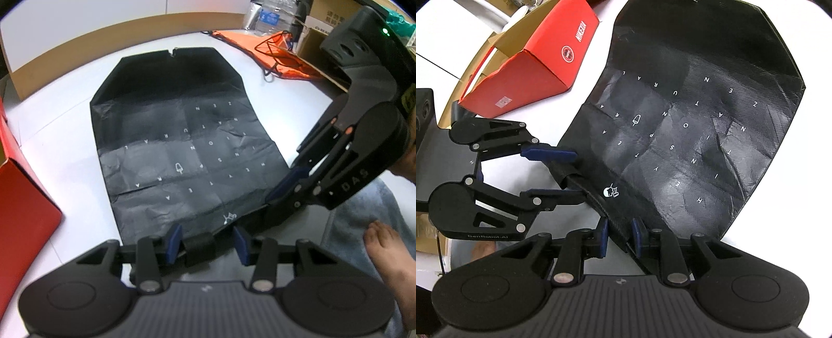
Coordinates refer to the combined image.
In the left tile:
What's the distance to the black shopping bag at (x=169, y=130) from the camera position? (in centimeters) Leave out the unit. 21.3
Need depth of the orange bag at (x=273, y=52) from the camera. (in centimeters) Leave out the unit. 47.6
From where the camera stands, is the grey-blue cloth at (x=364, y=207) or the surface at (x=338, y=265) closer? surface at (x=338, y=265)
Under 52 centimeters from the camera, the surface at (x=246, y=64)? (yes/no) Yes
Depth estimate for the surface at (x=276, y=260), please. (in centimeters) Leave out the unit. 7.6
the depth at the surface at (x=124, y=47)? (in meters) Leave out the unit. 0.458
